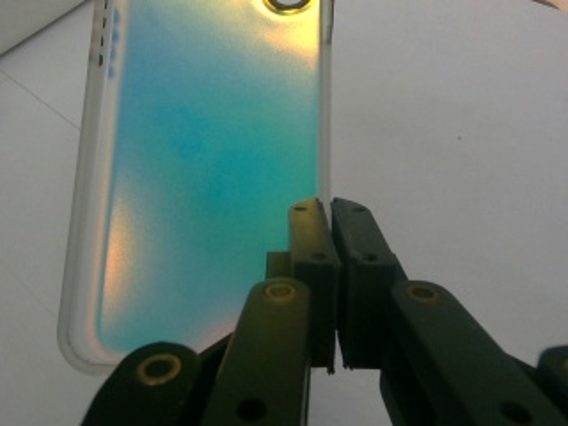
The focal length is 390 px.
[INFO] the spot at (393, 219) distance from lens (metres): 0.22
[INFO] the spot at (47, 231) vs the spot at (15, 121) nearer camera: spot at (47, 231)
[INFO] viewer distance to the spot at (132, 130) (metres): 0.12
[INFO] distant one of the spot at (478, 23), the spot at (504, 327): spot at (478, 23)
